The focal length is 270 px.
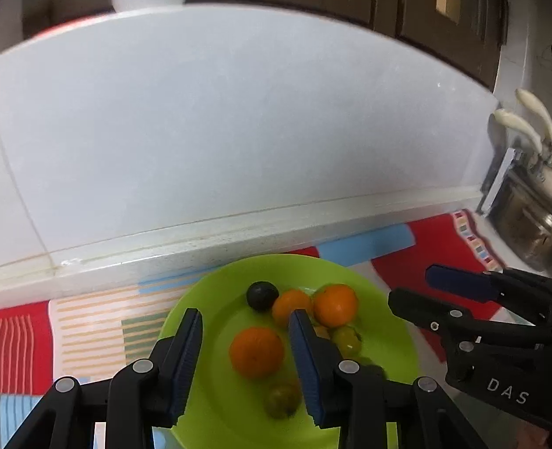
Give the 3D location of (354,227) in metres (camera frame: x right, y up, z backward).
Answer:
(0.094, -0.002, -0.316)

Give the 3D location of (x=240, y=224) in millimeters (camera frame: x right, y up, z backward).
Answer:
(-34, 0, -261)

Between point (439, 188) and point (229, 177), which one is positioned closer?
point (229, 177)

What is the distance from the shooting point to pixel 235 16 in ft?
0.480

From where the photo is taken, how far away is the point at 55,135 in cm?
13.8

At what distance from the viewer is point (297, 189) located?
0.877 feet

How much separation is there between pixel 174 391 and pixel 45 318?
231 mm

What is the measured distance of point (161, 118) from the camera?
0.564ft

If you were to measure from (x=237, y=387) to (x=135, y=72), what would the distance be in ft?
0.789

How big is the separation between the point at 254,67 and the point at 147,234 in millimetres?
168

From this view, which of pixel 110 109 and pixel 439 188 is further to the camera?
pixel 439 188

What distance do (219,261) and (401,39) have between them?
36.1cm

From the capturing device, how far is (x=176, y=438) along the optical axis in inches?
5.00

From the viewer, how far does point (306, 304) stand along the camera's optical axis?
0.219 metres

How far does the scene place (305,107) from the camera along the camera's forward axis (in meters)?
0.214

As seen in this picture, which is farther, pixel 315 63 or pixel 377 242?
pixel 377 242

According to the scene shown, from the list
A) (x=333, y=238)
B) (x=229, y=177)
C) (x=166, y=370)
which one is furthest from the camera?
(x=333, y=238)

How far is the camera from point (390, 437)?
0.142 meters

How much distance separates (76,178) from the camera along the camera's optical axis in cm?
16.5

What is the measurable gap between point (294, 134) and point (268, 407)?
0.217 m

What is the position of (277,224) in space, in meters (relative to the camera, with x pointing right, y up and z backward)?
(0.002, 0.000, -0.276)

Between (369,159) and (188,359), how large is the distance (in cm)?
27.0

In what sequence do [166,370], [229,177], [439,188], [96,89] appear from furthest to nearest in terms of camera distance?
[439,188], [229,177], [96,89], [166,370]
